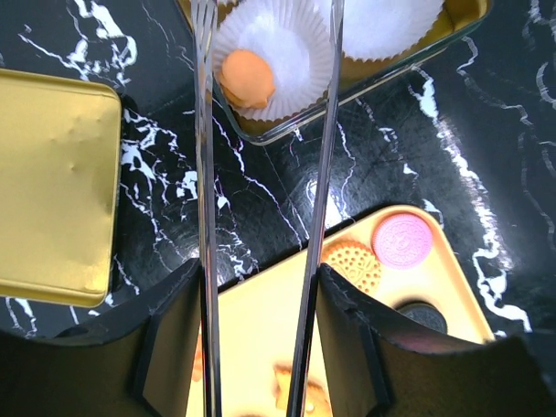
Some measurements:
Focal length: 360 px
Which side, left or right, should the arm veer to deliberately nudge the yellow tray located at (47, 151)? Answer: Left.
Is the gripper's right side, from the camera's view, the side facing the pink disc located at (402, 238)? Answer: Yes.
